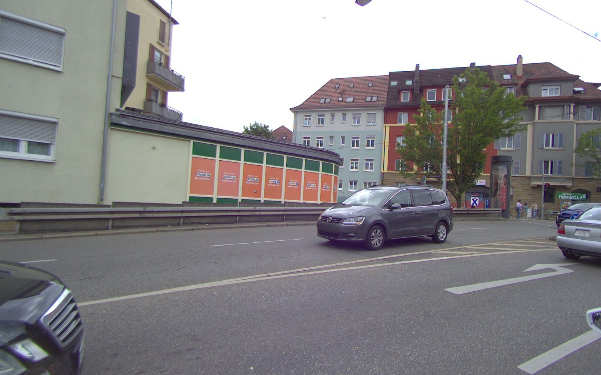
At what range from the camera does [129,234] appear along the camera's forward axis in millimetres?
8662

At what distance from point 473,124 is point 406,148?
5.19 m

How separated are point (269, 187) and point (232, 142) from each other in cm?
273

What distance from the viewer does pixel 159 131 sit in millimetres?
12015

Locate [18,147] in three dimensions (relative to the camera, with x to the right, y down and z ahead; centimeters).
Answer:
(-897, -128, 973)

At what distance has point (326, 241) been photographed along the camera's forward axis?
8.61 metres

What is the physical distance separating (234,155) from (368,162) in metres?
34.4

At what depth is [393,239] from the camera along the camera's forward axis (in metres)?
8.44

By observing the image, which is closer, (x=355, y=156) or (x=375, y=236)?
(x=375, y=236)

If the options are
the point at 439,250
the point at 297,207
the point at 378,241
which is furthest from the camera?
the point at 297,207

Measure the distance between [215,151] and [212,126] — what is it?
104 cm

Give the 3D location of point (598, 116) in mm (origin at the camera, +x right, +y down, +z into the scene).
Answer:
(35875, -8534, 37444)

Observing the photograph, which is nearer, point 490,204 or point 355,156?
point 490,204

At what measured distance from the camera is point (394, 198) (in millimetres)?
8577

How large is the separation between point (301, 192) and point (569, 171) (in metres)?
39.7

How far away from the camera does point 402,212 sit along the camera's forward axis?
856 cm

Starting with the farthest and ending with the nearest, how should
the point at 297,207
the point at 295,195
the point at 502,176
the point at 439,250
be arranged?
the point at 502,176
the point at 295,195
the point at 297,207
the point at 439,250

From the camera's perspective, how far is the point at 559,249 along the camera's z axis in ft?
23.5

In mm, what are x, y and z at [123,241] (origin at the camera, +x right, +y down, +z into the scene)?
(-4406, 1228, 7578)

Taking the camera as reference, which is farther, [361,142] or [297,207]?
[361,142]

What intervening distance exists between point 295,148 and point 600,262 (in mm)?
11798

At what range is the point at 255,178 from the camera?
1459cm

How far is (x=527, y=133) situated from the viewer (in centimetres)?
3960
